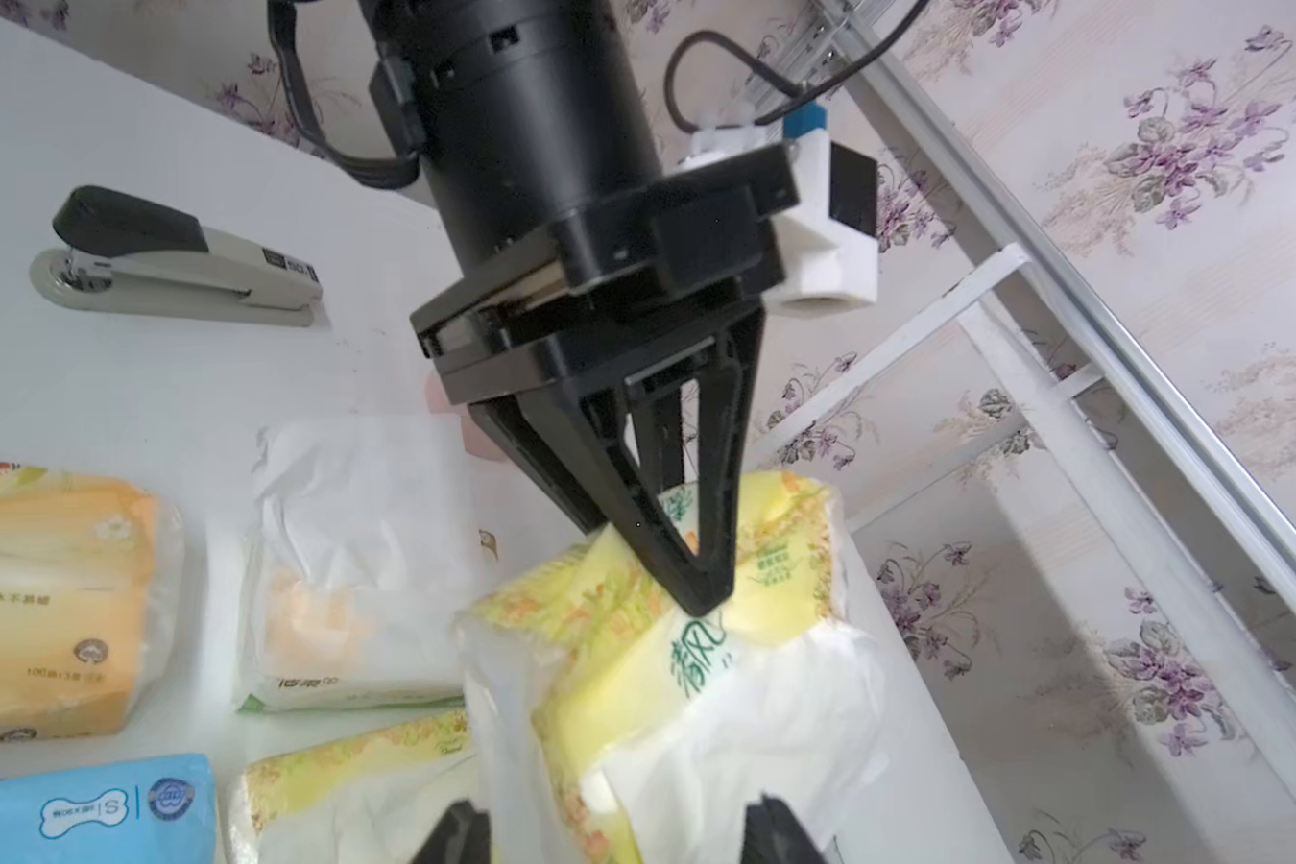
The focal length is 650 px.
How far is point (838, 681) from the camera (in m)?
0.191
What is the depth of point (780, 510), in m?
0.196
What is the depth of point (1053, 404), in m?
0.267
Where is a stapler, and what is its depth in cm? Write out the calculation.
Pixel: (180, 261)
Endpoints: (168, 317), (193, 216)
Size in the image = sqrt((193 - 168)^2 + (317 - 216)^2) = 104 px
Physical size ≈ 6.0 cm
Distance = focal length * physical size / size in the image = 650 * 6.0 / 104 = 37.5 cm
